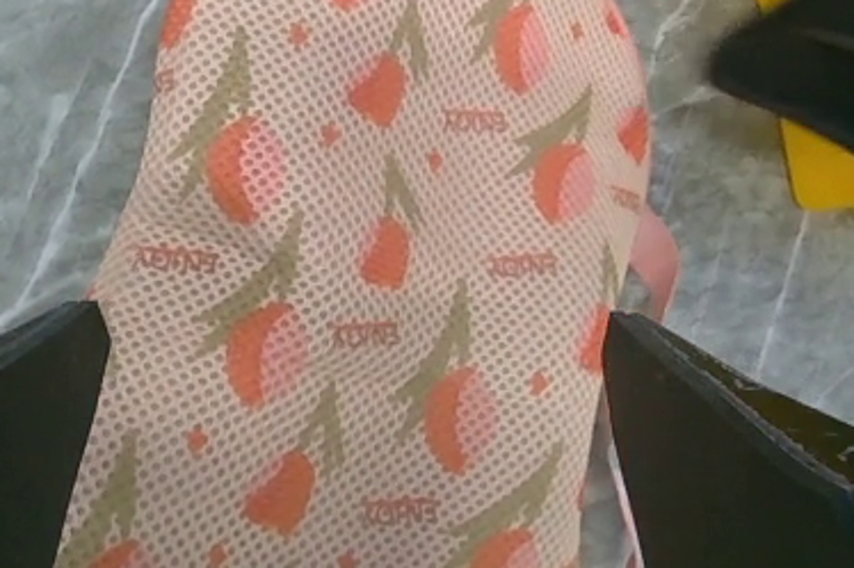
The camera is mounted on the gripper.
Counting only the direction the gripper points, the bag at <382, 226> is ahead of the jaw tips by 8.4 centimetres.
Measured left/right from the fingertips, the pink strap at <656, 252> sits 11.1 centimetres to the right.
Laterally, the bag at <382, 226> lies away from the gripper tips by 0.3 centimetres to the right.
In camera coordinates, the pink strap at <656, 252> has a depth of 35.5 centimetres.
